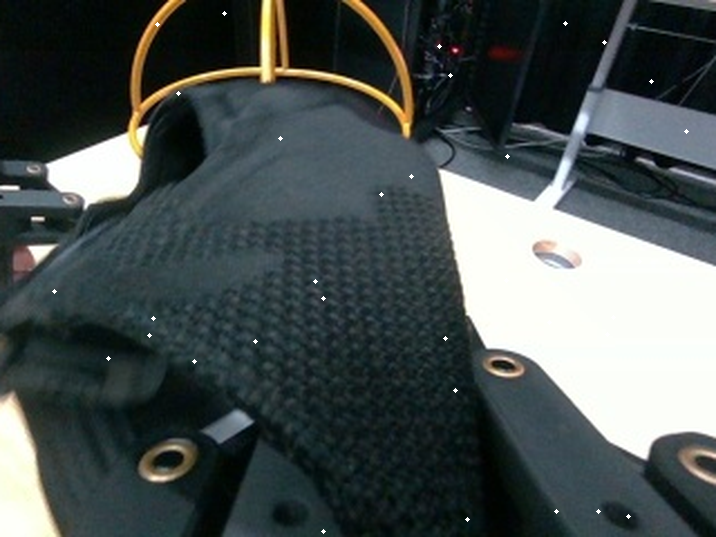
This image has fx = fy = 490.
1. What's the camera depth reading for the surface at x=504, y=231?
~53 cm
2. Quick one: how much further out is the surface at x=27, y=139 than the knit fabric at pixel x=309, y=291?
~102 cm
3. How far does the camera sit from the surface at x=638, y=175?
~199 cm
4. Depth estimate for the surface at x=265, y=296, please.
~7 cm
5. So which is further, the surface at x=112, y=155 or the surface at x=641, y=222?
The surface at x=641, y=222
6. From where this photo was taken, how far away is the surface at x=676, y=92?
~165 cm
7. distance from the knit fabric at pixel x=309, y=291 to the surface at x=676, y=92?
~199 cm
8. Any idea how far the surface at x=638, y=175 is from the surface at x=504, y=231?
~178 cm
